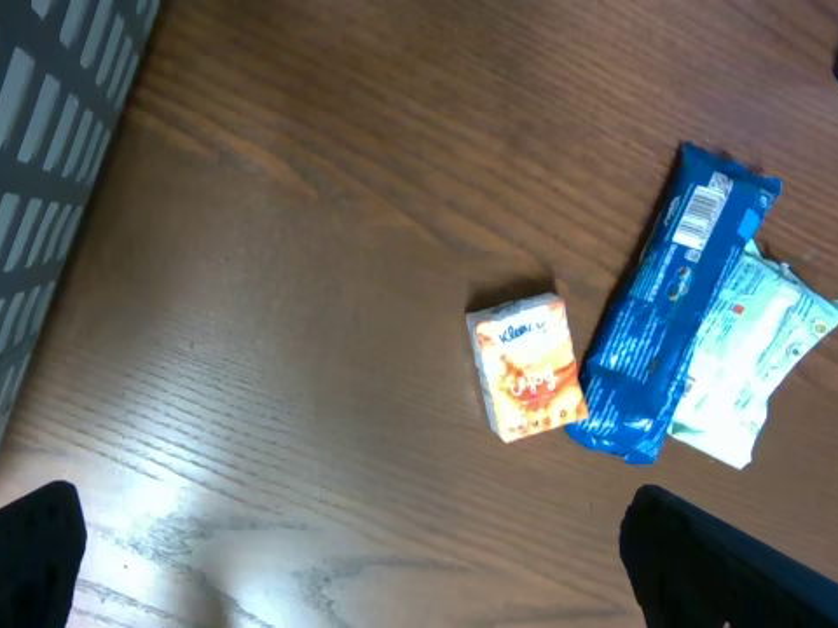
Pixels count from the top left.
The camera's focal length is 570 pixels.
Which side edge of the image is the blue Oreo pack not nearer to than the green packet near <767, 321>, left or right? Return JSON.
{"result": "right"}
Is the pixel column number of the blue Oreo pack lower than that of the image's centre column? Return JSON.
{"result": "no"}
